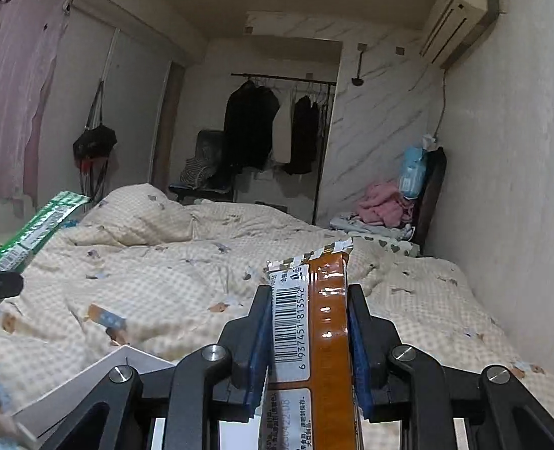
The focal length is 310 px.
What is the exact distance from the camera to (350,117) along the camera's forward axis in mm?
2010

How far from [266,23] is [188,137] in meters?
1.293

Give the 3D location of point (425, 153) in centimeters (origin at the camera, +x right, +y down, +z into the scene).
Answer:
(75.9, -36.8, 144.7)

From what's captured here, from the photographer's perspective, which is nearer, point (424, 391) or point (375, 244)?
point (424, 391)

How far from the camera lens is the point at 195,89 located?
2732 millimetres

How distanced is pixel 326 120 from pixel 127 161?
64.01 inches

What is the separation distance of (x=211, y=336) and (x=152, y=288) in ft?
0.533

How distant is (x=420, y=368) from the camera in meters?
0.067

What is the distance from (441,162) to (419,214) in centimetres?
29.7

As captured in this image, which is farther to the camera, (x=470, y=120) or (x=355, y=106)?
(x=355, y=106)

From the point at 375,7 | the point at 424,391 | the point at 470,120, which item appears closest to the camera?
the point at 424,391

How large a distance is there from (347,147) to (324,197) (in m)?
0.385

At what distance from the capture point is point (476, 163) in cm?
102.0

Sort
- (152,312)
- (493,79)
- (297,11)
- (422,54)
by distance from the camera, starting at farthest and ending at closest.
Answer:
1. (297,11)
2. (422,54)
3. (493,79)
4. (152,312)

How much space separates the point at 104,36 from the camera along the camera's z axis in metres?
1.615

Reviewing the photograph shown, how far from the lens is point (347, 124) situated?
2025 mm

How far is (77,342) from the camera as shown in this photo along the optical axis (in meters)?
0.319

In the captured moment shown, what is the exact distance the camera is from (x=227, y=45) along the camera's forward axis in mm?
2575

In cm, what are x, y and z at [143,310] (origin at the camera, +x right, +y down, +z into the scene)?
(-18.9, 12.0, 39.9)

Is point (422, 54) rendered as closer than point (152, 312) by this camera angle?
No

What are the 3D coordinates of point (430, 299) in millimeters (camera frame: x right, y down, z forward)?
(376, 188, 692)

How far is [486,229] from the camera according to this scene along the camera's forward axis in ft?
2.863

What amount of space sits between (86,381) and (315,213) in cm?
217.0
